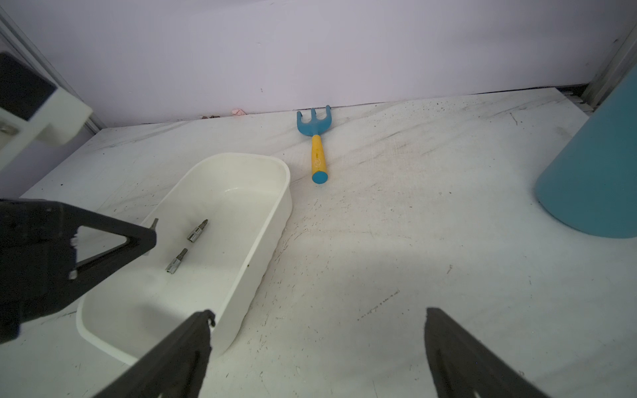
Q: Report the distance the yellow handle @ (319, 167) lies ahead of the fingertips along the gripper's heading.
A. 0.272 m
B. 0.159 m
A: A.
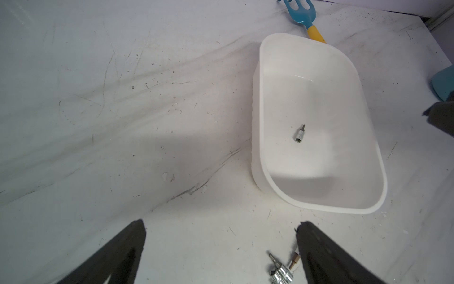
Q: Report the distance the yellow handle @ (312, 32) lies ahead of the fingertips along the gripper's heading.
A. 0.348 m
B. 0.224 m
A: A.
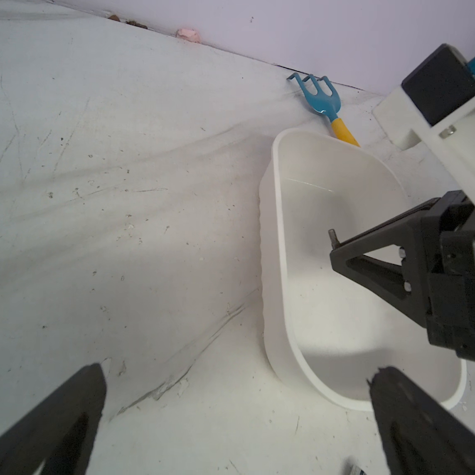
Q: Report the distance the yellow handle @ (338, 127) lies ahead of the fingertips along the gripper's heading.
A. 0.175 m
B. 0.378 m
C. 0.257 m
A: B.
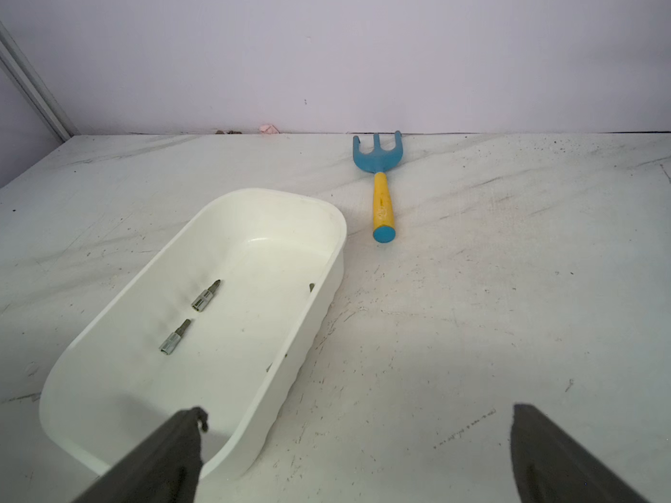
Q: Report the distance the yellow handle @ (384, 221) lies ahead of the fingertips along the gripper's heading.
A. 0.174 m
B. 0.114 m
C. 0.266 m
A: C.
